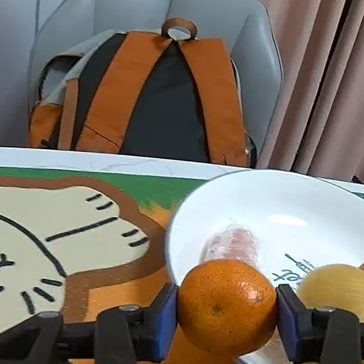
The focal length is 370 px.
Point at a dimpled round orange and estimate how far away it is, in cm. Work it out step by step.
Location: (227, 305)
Endpoints: (225, 356), (229, 259)
Span in pixels = √((229 − 225)² + (356 − 259)²) = 97 px
Real span ≈ 3.7 cm
Depth = focal length × real span ÷ span in pixels = 370 × 3.7 ÷ 97 = 14.1 cm
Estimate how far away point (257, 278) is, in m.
0.137
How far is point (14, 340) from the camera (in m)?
0.078
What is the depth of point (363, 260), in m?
0.290
